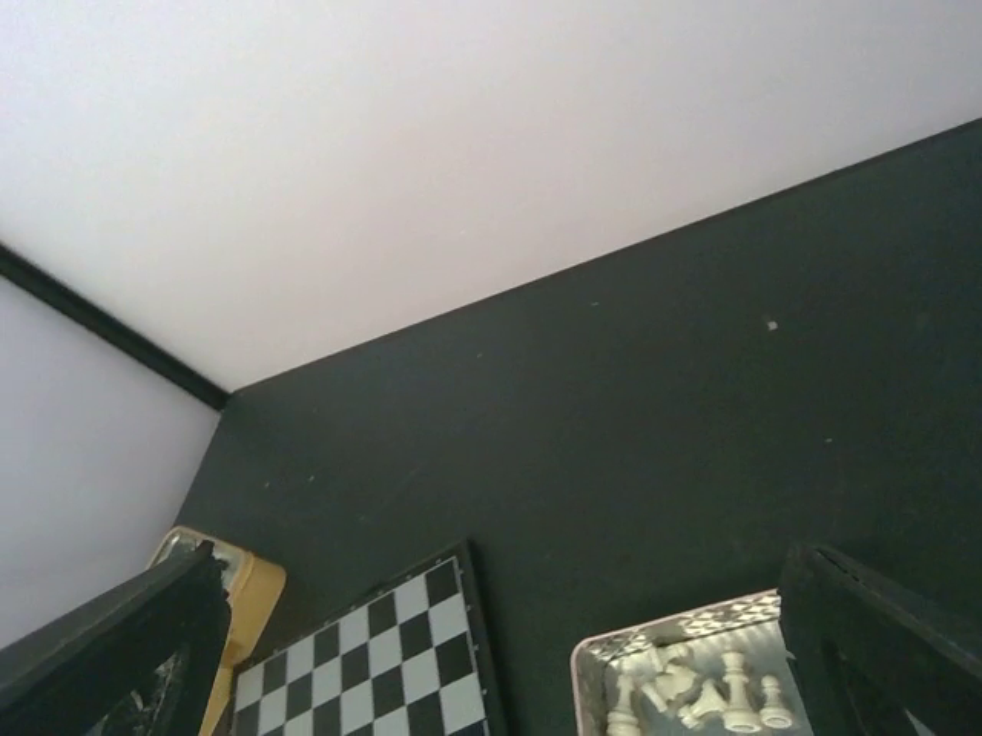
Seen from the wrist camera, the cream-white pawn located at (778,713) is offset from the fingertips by 15.6 cm to the right.
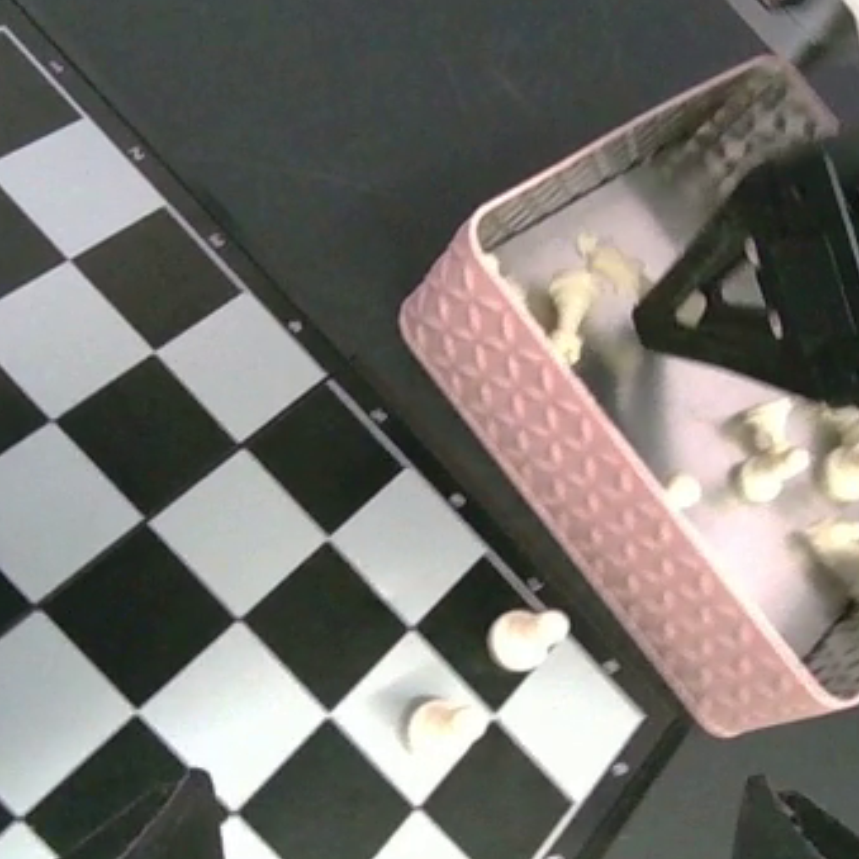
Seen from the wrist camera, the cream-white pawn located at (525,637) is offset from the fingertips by 1.1 cm to the right.
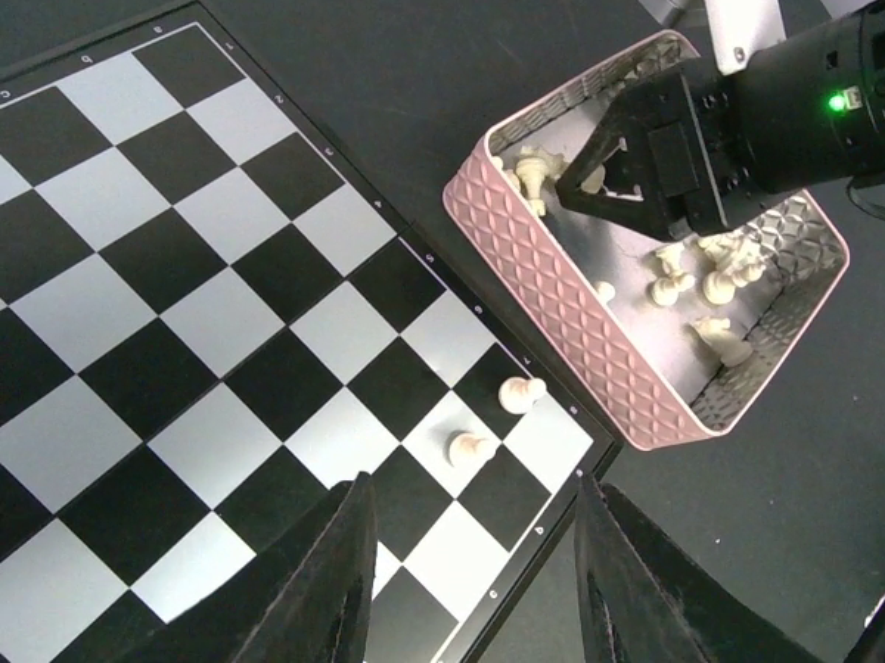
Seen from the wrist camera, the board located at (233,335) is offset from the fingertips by 9.2 cm to the left.
